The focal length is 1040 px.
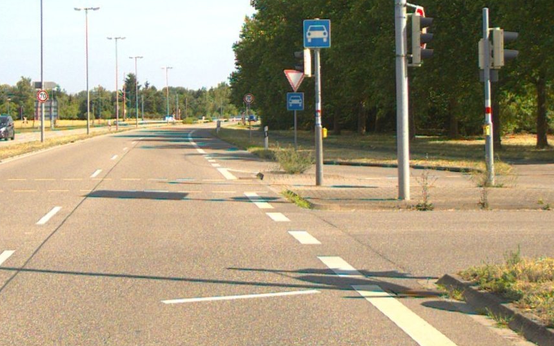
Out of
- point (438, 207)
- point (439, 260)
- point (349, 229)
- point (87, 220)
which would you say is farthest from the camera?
point (438, 207)

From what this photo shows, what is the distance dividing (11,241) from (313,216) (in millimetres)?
5448

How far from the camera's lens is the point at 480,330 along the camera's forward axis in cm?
765

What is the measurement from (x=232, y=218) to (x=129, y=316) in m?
7.93

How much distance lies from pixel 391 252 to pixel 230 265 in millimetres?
2118

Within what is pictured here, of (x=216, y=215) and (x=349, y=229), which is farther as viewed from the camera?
(x=216, y=215)

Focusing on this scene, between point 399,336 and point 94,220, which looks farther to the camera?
point 94,220

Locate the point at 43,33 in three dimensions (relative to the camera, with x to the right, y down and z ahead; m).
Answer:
(-12.67, -7.19, 55.46)

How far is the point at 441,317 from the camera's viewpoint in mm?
8160

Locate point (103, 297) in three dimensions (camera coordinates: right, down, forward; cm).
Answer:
(-148, 101, 884)

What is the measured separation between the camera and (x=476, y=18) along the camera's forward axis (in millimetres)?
47055

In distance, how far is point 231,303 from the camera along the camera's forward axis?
868 centimetres

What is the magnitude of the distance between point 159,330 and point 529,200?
12.2m

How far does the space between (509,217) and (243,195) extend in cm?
603

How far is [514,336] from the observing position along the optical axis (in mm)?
7524

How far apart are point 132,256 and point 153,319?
359cm

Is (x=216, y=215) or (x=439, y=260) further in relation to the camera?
(x=216, y=215)

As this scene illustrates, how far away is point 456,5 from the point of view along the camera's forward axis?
5282 cm

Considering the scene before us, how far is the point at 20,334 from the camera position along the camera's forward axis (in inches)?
286

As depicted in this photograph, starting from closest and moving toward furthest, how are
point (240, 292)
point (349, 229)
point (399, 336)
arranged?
point (399, 336), point (240, 292), point (349, 229)

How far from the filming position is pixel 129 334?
736cm

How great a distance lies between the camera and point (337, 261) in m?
11.2

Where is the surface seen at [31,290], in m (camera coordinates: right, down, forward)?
(-2.18, 1.00, 9.16)
